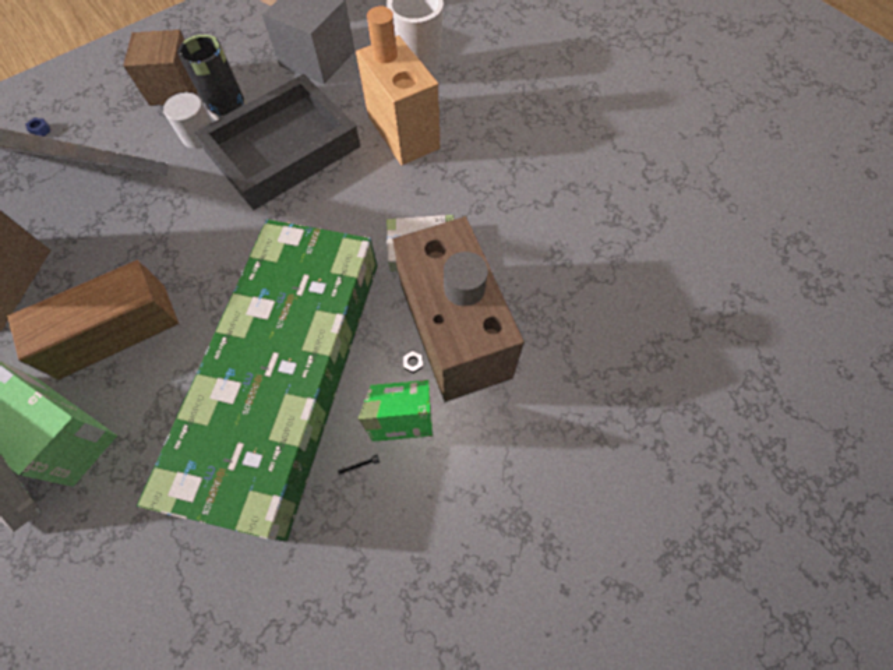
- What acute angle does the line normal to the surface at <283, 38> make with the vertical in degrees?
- ~90°
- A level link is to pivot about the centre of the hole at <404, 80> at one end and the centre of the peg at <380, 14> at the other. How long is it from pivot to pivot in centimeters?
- ~3.3 cm
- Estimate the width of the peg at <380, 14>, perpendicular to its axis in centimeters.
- ~2.0 cm
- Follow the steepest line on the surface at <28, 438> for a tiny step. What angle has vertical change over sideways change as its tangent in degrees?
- ~0°
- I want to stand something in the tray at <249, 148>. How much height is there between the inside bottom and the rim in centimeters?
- ~1.5 cm
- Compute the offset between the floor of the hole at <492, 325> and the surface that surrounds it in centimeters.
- ~1.9 cm
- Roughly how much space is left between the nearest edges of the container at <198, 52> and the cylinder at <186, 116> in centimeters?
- ~0.6 cm
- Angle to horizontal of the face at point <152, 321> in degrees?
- ~90°
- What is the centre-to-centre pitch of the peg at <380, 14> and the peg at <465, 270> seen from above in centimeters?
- ~22.1 cm
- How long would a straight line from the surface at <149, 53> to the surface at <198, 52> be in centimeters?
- ~4.7 cm
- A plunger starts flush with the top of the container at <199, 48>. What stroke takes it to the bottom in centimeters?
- ~5.8 cm
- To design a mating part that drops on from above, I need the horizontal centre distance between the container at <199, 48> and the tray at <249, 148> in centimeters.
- ~7.9 cm
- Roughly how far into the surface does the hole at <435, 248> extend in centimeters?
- ~1.5 cm
